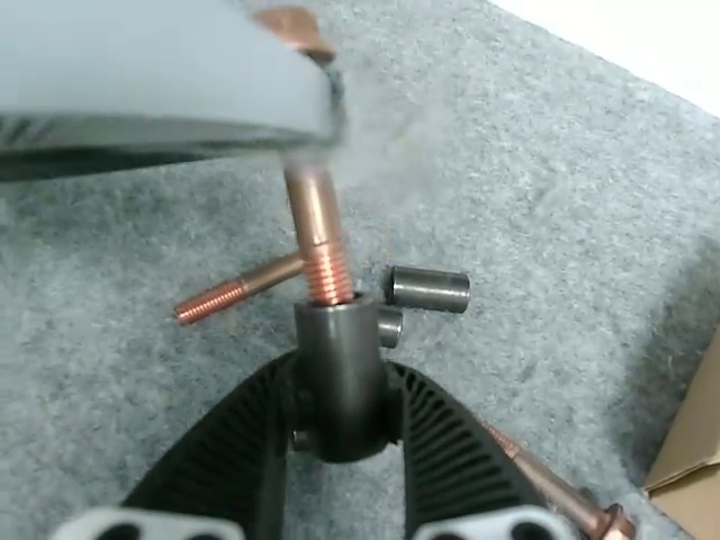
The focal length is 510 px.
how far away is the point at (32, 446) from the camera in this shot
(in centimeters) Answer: 16.4 centimeters.
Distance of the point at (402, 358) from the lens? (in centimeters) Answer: 20.8 centimeters.
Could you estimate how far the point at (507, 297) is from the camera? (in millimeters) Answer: 236 millimeters.
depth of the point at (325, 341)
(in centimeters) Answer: 10.7 centimeters.
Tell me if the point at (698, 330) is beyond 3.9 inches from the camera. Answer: Yes.
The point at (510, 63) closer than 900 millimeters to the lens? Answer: Yes.
